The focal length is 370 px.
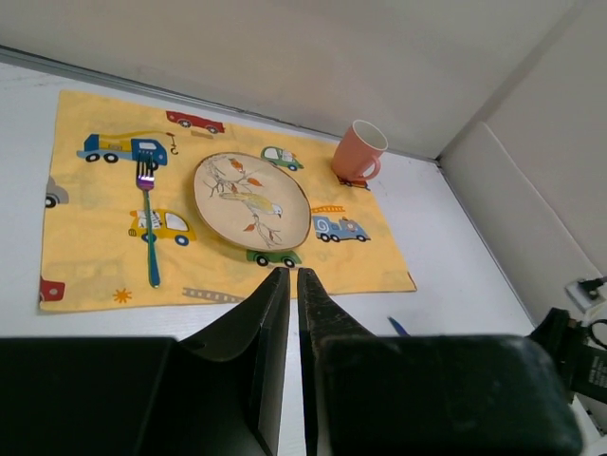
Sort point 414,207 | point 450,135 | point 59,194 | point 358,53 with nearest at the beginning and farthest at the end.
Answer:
point 59,194
point 358,53
point 414,207
point 450,135

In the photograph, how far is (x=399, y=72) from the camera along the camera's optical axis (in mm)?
799

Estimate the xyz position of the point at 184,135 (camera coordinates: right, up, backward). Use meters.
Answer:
(-0.204, 0.164, -0.619)

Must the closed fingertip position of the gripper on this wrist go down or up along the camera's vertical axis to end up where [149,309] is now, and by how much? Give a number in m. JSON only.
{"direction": "down", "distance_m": 0.071}

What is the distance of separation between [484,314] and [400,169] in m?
0.386

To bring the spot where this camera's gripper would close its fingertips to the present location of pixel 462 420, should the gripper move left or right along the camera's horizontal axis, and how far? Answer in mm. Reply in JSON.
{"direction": "right", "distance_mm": 18}

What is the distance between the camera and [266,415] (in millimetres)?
92

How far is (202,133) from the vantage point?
0.644 metres

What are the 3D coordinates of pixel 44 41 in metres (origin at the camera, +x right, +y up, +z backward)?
(-0.406, 0.297, -0.570)

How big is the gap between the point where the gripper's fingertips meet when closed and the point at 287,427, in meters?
0.341

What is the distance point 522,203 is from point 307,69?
1.925ft

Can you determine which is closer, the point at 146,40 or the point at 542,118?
the point at 146,40

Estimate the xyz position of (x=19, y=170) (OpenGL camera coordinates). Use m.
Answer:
(-0.353, 0.077, -0.451)

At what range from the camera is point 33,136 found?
0.489 meters

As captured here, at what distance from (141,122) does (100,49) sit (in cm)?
14.1

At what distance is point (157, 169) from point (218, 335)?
523 mm

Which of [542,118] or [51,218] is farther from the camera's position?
[542,118]

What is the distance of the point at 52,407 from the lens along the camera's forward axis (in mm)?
30

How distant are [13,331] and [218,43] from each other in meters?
0.531

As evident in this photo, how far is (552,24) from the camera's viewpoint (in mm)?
804

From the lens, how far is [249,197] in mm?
596

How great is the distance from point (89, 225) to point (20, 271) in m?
0.088

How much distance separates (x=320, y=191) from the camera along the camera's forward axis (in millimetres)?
702

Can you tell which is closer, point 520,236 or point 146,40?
point 146,40

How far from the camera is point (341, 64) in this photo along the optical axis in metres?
0.745

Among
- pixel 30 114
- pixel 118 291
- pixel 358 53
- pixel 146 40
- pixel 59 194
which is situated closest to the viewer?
pixel 118 291

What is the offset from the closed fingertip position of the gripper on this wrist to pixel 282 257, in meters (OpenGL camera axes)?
(-0.030, -0.021, -0.414)
